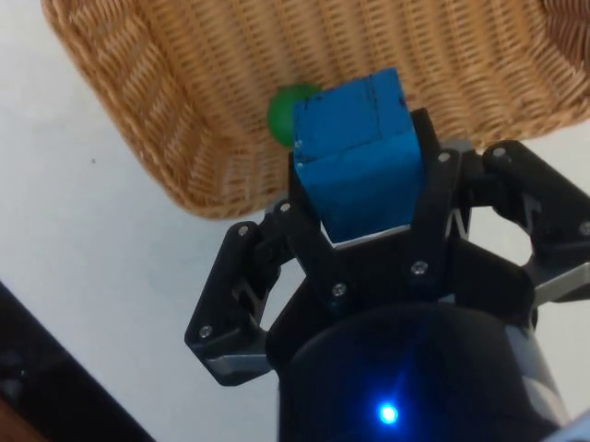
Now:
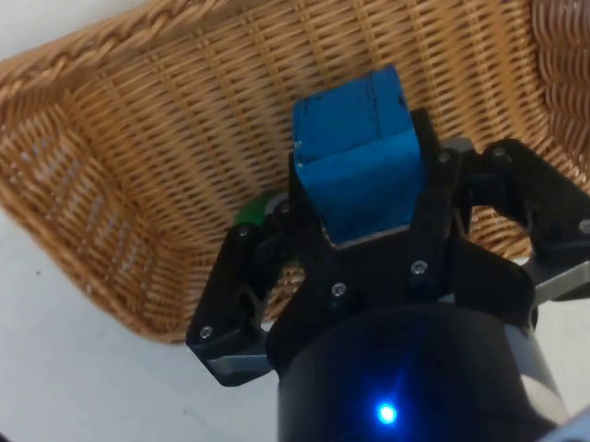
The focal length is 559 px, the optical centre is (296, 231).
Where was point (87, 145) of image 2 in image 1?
[147, 29]
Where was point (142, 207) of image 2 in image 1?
[189, 94]
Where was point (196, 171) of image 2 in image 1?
[239, 61]
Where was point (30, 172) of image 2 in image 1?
[102, 42]
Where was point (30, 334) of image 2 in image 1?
[79, 224]
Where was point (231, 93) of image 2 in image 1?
out of view
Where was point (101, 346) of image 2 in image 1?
[141, 239]
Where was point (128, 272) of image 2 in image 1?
[176, 148]
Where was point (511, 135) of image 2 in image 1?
[515, 36]
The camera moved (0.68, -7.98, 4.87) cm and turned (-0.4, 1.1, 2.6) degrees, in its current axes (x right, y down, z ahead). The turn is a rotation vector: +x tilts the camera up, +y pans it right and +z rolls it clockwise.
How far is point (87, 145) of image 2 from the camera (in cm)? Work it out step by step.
Match in image 1: (147, 29)
Lens distortion: small
Corrected for the turn = (147, 29) rotated by (0.4, -1.1, -2.6) degrees = (126, 31)
Parallax in y = 31 - 145 = -114 px
Pixels from centre = 31 - 231 = -200 px
Depth = (focal length · move down - pixels from centre · move ahead) / parallax = (559 · (-7.98) - (-200) · 4.87) / (-114) = (-4460.82 - (-974)) / (-114) = -3486.82 / (-114) = 30.6 cm
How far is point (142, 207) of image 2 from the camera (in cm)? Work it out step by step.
Match in image 1: (189, 94)
Lens distortion: small
Corrected for the turn = (189, 94) rotated by (0.4, -1.1, -2.6) degrees = (171, 95)
Parallax in y = 95 - 207 = -112 px
Pixels from centre = 95 - 231 = -136 px
Depth = (focal length · move down - pixels from centre · move ahead) / parallax = (559 · (-7.98) - (-136) · 4.87) / (-112) = (-4460.82 - (-662.32)) / (-112) = -3798.5 / (-112) = 33.9 cm
